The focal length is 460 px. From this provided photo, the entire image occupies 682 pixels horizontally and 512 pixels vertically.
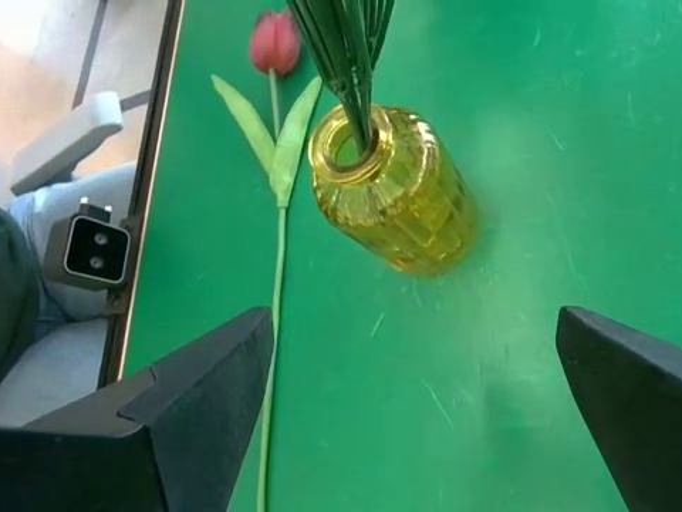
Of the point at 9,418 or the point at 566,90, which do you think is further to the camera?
the point at 9,418

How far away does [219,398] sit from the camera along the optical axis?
8.0cm

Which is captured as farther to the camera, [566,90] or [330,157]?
[566,90]

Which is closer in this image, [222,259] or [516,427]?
[516,427]

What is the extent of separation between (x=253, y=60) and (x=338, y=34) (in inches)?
9.79

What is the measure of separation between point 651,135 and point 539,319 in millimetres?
106

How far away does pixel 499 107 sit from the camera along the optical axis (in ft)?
0.84

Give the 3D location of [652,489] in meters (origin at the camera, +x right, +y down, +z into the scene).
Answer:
(0.052, 0.039, 0.072)

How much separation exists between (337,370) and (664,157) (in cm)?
19.9

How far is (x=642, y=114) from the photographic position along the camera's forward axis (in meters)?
0.22

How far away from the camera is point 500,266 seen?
0.755 ft

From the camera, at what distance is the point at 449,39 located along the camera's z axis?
0.29 metres

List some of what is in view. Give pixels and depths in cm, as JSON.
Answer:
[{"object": "vase", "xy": [385, 192], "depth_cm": 18.3}]

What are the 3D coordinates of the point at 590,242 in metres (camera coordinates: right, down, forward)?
(0.120, -0.007, 0.212)

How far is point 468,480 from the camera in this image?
0.687 ft

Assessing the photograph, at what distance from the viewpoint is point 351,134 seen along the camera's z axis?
6.82 inches

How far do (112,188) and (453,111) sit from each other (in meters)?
0.53

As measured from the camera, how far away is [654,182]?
0.20 meters
